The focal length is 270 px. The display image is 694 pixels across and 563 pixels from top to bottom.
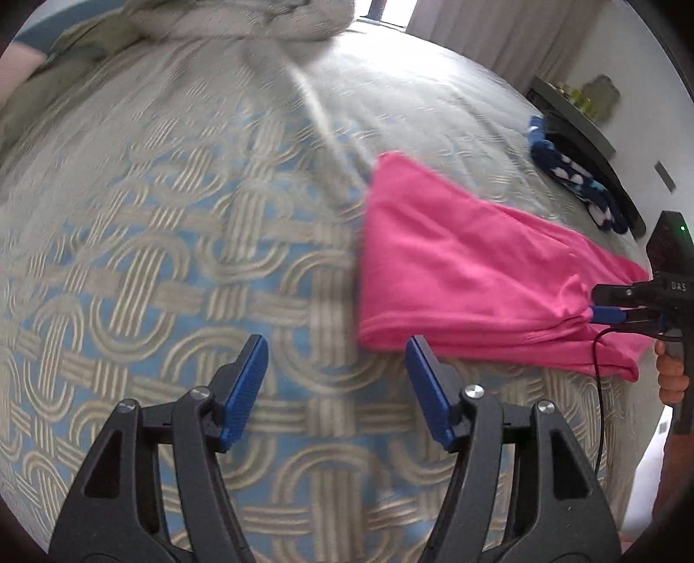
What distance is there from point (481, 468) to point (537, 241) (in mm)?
227

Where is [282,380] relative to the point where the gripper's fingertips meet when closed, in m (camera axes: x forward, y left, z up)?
(0.005, 0.029, -0.022)

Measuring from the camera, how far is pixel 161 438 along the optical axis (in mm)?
61

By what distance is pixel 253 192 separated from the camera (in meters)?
0.20

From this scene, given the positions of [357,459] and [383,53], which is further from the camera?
[383,53]

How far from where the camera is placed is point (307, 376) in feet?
0.46

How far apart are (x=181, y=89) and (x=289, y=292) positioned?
38.3cm

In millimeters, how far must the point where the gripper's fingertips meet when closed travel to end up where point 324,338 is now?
23

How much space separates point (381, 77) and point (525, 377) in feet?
1.71

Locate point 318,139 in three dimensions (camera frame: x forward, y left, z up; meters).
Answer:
(0.251, 0.018, 0.142)

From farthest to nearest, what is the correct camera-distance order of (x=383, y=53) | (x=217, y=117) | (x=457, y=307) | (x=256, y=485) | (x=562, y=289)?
(x=383, y=53)
(x=217, y=117)
(x=562, y=289)
(x=457, y=307)
(x=256, y=485)

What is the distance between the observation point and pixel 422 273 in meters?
0.16

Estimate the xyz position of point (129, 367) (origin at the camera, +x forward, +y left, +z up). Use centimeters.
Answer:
(11.8, 12.4, -5.5)

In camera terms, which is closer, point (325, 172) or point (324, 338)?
point (324, 338)

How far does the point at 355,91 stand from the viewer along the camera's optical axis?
33.8cm

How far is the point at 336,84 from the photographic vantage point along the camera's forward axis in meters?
0.34

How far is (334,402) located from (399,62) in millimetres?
735

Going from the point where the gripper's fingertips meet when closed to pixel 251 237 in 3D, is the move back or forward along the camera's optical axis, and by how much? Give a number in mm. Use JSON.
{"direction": "forward", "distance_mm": 46}

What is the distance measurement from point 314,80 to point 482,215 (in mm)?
335

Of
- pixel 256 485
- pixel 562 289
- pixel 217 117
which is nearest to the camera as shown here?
pixel 256 485

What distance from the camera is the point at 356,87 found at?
1.146ft

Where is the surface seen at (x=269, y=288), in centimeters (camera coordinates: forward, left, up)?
(16.1, 4.1, -0.7)

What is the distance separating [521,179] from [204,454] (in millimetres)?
437

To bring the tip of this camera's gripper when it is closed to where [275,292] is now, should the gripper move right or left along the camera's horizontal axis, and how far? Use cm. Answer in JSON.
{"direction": "left", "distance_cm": 3.7}

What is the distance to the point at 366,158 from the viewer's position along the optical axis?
0.24 metres

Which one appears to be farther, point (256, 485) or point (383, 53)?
point (383, 53)

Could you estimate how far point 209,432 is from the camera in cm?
6.4
